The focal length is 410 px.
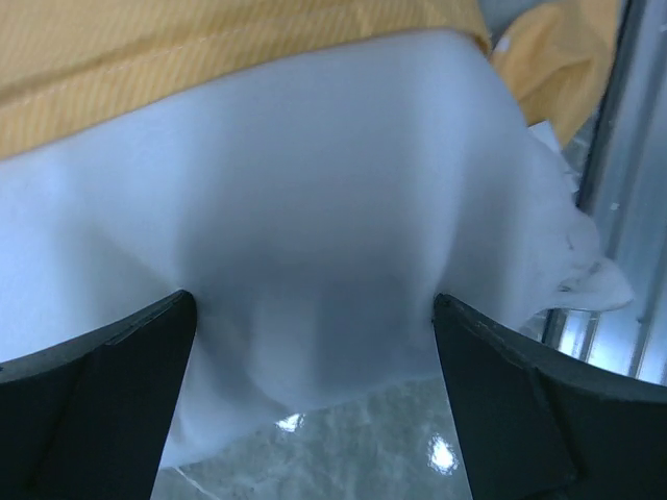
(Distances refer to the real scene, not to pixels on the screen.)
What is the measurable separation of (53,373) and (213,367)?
3.25 inches

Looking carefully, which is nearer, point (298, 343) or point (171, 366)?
point (171, 366)

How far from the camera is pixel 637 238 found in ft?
0.794

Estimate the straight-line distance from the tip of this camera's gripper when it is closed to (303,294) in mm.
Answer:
5

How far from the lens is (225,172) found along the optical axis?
5.65 inches

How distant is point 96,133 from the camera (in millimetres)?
143

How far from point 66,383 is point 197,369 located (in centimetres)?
7.9

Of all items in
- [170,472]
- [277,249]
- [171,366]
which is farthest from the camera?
[170,472]

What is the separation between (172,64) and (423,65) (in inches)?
3.50

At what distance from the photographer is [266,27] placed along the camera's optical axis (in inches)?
5.56

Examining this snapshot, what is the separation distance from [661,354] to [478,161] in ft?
0.627

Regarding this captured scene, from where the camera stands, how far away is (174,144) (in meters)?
0.143

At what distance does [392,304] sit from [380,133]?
6.3 centimetres

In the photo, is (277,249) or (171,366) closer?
(171,366)

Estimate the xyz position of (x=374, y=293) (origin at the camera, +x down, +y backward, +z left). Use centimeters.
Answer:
(1.5, -15.2, -1.6)

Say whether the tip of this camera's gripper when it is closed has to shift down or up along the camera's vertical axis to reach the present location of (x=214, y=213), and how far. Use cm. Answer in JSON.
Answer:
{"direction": "up", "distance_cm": 3.2}

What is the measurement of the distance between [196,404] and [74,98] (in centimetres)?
11.9

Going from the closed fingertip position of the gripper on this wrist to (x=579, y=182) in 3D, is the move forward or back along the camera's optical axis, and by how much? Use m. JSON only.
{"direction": "forward", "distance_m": 0.098}

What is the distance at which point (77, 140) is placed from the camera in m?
0.144

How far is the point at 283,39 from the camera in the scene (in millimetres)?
142

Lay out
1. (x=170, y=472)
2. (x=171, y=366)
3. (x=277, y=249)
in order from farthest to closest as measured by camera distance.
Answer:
(x=170, y=472) → (x=277, y=249) → (x=171, y=366)

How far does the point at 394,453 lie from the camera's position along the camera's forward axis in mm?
270

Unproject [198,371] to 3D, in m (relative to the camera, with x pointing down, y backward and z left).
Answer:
(0.045, -0.153, 0.050)

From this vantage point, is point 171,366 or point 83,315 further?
point 83,315

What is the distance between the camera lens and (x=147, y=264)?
5.77 inches

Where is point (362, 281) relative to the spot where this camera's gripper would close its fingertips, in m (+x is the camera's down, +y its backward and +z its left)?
(-0.007, -0.002, -0.017)

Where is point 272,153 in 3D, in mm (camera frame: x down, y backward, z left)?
(-35, -144, 21)
